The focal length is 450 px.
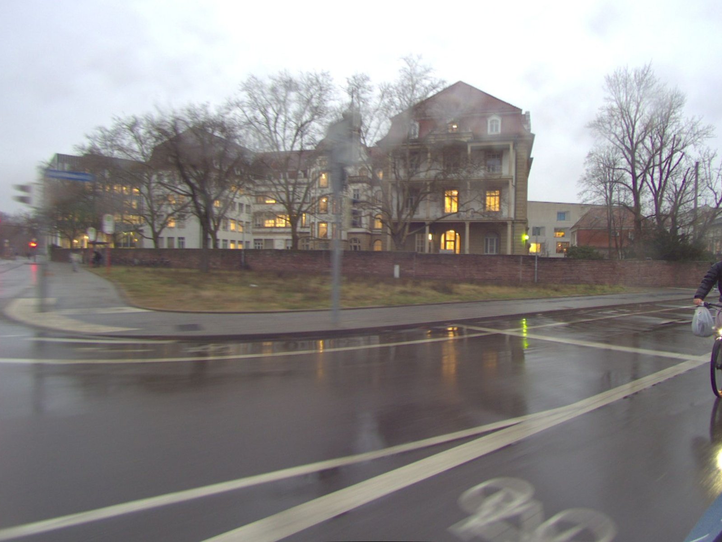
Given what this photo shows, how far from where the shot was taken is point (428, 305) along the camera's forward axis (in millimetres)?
15578

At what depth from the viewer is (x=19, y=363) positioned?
6864 mm

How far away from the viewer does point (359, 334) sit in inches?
420

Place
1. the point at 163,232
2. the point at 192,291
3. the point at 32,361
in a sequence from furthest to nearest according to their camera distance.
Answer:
1. the point at 163,232
2. the point at 192,291
3. the point at 32,361

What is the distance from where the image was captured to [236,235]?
80.9 meters

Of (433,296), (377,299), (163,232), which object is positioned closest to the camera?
(377,299)

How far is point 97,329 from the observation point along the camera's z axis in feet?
32.0

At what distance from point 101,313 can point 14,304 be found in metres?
2.86

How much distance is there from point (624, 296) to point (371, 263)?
2295 centimetres

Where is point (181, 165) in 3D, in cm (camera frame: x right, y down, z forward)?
(-1127, -639, 2864)

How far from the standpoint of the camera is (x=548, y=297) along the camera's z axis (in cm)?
2068

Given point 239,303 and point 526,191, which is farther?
point 526,191

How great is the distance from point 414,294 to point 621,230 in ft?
223

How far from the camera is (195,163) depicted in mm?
26366

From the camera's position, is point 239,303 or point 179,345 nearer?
point 179,345

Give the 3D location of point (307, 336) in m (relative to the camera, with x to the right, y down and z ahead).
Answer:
(-1.16, 1.39, 10.04)

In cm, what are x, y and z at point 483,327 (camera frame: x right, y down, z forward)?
(323, 142, 1166)

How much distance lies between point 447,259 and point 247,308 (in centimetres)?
2849

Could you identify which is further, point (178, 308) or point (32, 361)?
point (178, 308)

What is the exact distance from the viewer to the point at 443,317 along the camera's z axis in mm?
12720

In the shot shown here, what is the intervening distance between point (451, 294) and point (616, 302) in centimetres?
743

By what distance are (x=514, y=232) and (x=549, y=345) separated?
4311cm

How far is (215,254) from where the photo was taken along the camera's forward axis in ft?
163
